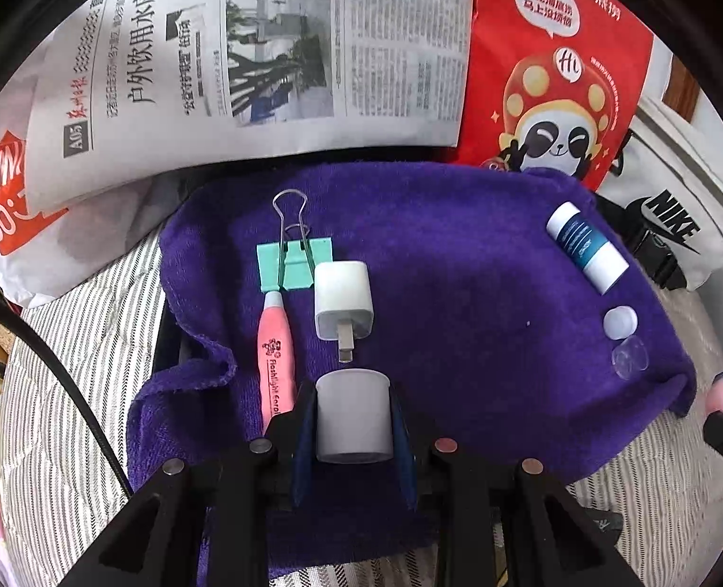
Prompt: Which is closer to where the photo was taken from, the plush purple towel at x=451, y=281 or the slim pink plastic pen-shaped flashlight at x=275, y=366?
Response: The slim pink plastic pen-shaped flashlight, I think.

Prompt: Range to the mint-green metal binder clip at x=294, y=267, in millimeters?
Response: It's about 155 millimeters away.

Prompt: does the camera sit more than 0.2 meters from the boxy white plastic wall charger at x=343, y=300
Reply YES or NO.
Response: NO

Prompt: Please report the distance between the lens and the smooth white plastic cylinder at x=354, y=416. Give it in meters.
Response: It's 0.095 meters away.

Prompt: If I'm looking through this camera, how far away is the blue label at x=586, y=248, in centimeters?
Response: About 17.3 centimeters from the camera.

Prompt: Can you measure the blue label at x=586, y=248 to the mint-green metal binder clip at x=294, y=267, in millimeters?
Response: 212 millimeters

